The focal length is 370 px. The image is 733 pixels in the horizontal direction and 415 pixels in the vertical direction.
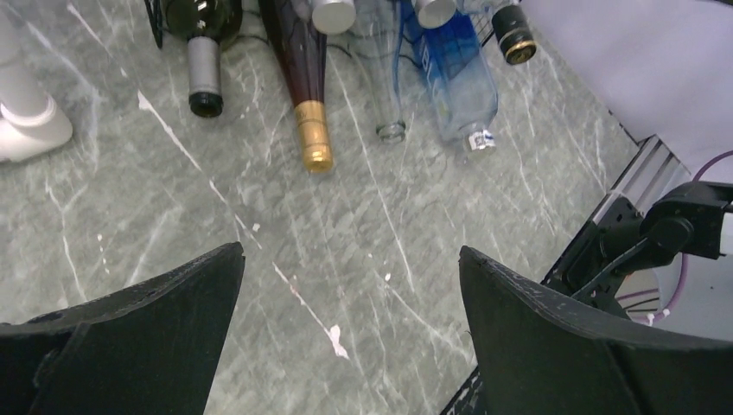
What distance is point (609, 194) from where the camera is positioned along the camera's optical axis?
0.561 metres

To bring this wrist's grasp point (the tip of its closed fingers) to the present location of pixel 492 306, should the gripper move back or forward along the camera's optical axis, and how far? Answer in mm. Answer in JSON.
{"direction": "back", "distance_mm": 39}

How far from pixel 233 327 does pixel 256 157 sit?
0.166 meters

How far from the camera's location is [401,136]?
1.300 ft

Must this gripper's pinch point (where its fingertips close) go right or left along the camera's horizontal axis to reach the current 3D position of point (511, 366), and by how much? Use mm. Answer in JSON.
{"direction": "right", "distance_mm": 44}

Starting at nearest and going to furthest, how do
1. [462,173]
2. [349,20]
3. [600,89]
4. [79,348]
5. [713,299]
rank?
[79,348], [349,20], [462,173], [713,299], [600,89]

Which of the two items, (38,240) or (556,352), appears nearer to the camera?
(556,352)

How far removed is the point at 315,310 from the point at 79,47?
34.1 centimetres

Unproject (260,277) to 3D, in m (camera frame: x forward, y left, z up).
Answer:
(0.346, 0.097, -0.063)

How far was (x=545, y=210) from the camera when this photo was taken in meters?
0.502

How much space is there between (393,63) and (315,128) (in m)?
0.132

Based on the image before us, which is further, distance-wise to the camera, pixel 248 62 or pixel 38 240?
pixel 248 62

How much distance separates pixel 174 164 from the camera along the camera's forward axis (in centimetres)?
35.1

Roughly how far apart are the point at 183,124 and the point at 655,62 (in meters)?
0.704

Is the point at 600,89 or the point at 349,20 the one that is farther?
the point at 600,89

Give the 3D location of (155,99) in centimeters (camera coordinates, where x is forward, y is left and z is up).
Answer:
(36.5, 20.8, 10.8)

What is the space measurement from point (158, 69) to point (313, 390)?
34.8 centimetres

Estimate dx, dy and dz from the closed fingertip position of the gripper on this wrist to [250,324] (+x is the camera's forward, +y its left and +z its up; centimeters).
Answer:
(18.1, 9.6, -8.4)

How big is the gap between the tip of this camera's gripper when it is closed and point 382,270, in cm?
24.7

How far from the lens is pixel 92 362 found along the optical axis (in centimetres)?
6.7

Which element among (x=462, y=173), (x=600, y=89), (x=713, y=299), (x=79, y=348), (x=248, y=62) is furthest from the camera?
(x=600, y=89)

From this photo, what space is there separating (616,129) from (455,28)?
375mm

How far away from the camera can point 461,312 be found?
408 millimetres

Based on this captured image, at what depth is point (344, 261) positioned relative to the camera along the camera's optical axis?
0.380 meters

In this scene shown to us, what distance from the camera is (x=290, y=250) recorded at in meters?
0.364

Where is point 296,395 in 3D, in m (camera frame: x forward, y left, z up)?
(0.325, 0.060, -0.162)

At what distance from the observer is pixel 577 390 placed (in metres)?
0.067
